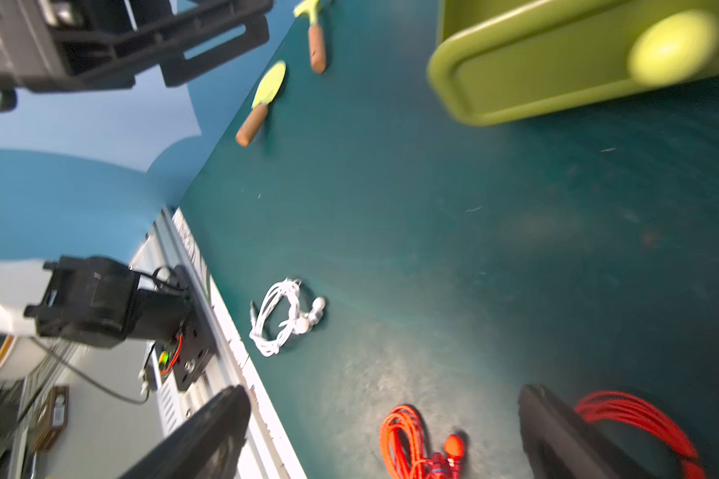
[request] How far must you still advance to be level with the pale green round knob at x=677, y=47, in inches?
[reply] around 2.9 in
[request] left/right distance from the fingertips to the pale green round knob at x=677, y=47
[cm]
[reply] right: 11.9 cm
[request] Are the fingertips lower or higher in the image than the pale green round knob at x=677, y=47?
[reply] lower
